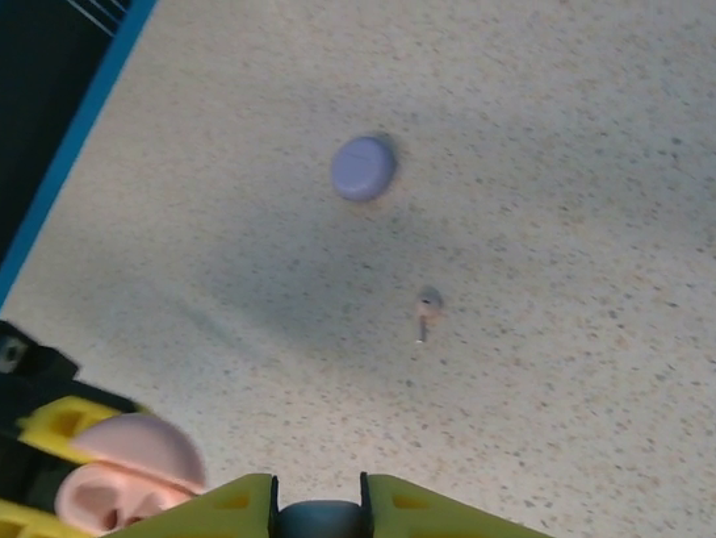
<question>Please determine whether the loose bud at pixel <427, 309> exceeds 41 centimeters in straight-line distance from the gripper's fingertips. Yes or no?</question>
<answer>no</answer>
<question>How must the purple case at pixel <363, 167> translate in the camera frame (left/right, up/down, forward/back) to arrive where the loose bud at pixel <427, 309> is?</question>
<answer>3.7 centimeters right, 10.4 centimeters down, 4.3 centimeters back</answer>
